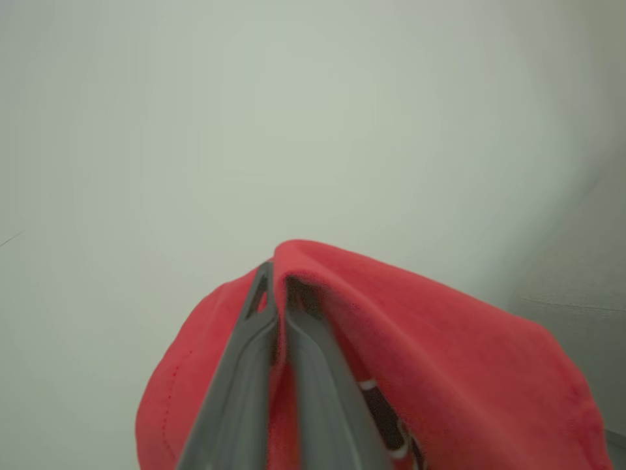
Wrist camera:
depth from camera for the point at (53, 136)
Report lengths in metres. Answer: The camera is 0.540 metres from the point at (53, 136).
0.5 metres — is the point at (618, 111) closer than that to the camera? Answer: no
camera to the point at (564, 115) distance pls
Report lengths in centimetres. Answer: Its depth is about 109.8 centimetres.
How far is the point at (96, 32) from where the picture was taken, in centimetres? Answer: Looks like 57.6 centimetres.
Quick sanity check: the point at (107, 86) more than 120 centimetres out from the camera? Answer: no
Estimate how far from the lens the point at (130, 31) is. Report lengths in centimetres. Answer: Approximately 60.2 centimetres.
